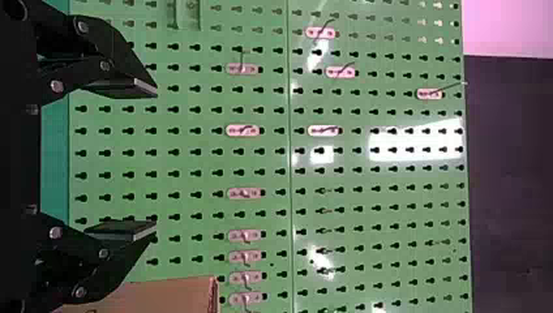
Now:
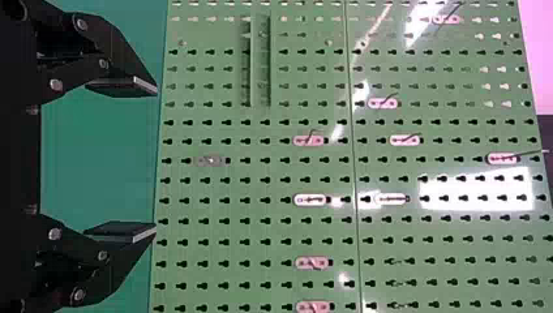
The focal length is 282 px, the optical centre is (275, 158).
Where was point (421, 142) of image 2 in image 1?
[357, 75]
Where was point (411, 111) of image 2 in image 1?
[349, 43]
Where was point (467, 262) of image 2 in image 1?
[390, 190]
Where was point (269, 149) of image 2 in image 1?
[199, 76]
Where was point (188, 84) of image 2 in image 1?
out of view
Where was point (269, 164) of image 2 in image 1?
[199, 93]
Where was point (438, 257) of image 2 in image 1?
[365, 186]
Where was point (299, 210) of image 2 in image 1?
[231, 141]
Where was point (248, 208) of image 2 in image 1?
[177, 139]
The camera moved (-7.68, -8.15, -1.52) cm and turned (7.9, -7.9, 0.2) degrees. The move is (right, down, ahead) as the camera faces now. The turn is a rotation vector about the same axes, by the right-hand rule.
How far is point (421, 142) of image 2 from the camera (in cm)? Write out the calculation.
Same point in image 1: (357, 75)
Lens distortion: small
Corrected for the turn = (357, 75) rotated by (-7.9, 7.9, -0.2) degrees = (398, 112)
Disparity in y = 112 − 142 = -30 px
Pixels from centre = 112 − 158 = -46 px
Depth = (focal length × move down − pixels from centre × move ahead) / disparity = (282 × (-8.15) − (-46) × (-1.52)) / (-30) = (-2298.3 − 69.92) / (-30) = -2368.22 / (-30) = 78.9 cm
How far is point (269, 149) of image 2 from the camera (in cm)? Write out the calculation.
Same point in image 1: (199, 76)
Lens distortion: small
Corrected for the turn = (199, 76) rotated by (-7.9, 7.9, -0.2) degrees = (241, 119)
Disparity in y = 119 − 149 = -30 px
Pixels from centre = 119 − 158 = -39 px
Depth = (focal length × move down − pixels from centre × move ahead) / disparity = (282 × (-8.15) − (-39) × (-1.52)) / (-30) = (-2298.3 − 59.28) / (-30) = -2357.58 / (-30) = 78.6 cm
